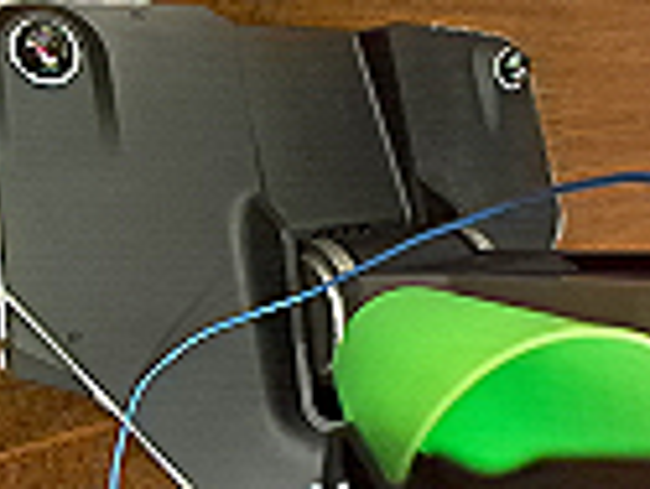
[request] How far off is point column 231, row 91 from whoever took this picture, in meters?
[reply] 0.443 m
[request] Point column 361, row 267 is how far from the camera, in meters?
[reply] 0.339 m
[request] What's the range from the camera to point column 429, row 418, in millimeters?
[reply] 110 mm
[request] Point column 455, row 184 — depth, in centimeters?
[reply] 57.0 cm
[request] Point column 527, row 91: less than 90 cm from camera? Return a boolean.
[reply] true
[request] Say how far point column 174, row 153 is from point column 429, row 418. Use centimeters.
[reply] 35.9 cm
